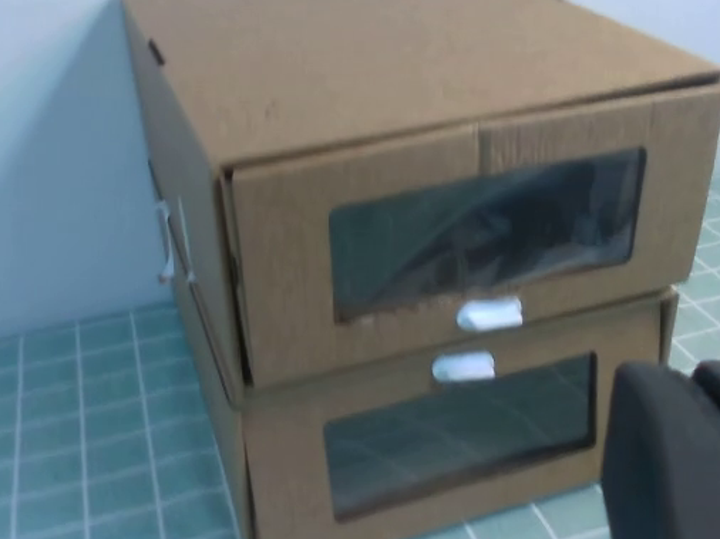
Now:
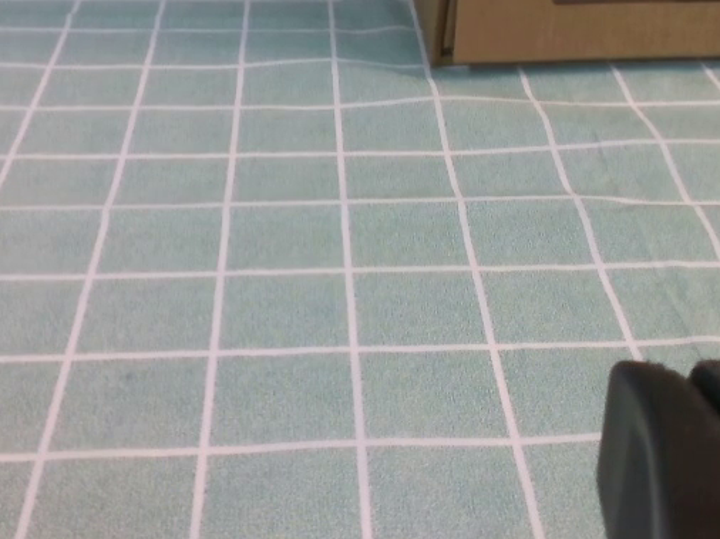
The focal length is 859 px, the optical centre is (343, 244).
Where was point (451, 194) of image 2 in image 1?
out of view
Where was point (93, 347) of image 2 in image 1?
out of view
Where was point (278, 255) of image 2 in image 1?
out of view
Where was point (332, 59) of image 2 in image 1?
out of view
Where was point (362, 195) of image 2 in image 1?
out of view
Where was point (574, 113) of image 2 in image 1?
out of view
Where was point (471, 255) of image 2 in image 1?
out of view
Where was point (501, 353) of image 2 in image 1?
out of view
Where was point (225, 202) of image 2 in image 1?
out of view
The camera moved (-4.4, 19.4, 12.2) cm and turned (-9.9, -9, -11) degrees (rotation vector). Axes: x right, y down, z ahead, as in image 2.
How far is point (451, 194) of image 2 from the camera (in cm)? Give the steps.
In image 1: out of view, so can't triangulate
Depth by eye ≈ 35.6 cm
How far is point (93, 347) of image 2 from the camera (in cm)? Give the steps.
In image 1: out of view, so can't triangulate
Depth by eye ≈ 29.0 cm
